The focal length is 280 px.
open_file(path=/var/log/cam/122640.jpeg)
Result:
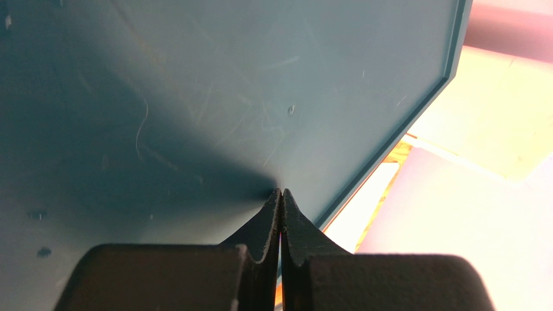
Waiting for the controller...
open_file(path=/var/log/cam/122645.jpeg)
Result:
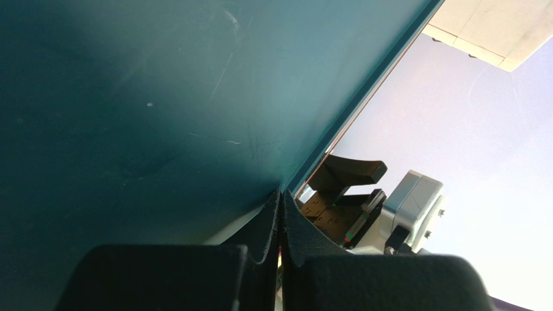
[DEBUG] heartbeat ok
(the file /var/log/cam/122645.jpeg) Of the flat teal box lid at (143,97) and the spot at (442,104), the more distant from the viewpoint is the spot at (442,104).
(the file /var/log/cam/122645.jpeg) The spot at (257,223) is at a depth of 99 millimetres.
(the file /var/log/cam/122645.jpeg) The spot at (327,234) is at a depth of 232 millimetres.
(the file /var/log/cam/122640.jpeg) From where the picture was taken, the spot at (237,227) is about 138 millimetres away.
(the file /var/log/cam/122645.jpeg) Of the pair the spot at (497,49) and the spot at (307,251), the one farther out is the spot at (497,49).
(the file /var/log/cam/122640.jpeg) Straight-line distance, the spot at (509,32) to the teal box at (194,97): 562 millimetres.
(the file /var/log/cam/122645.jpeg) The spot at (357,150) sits 919 millimetres from the camera.
